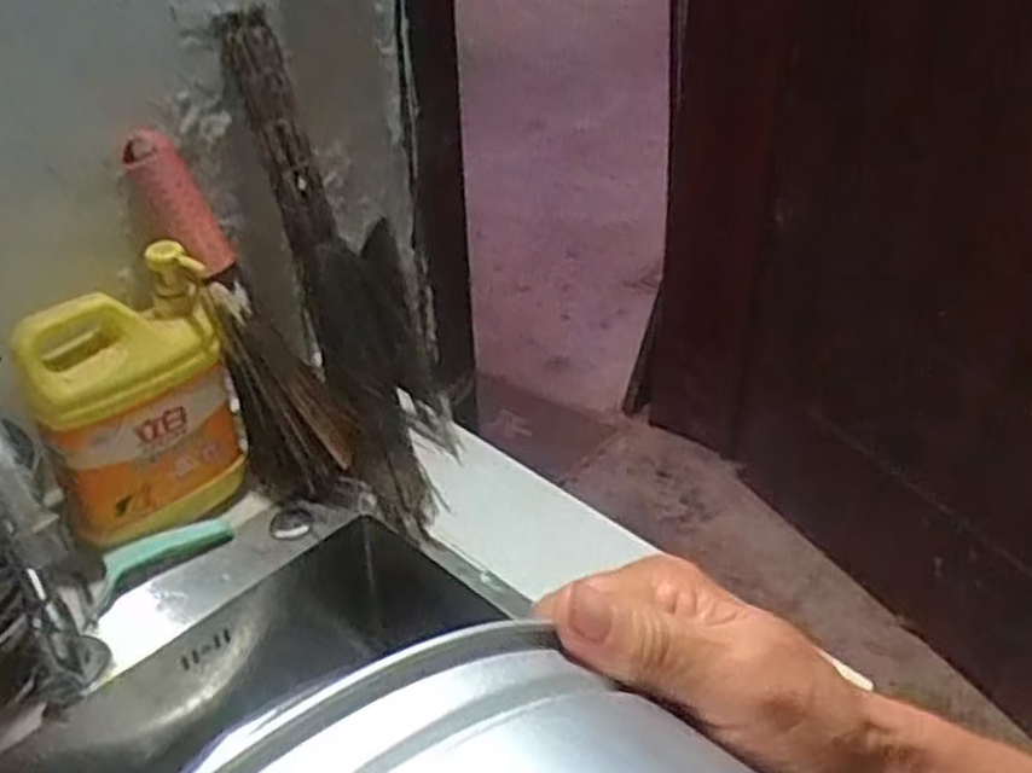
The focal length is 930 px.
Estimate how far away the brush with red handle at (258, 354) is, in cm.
79.5
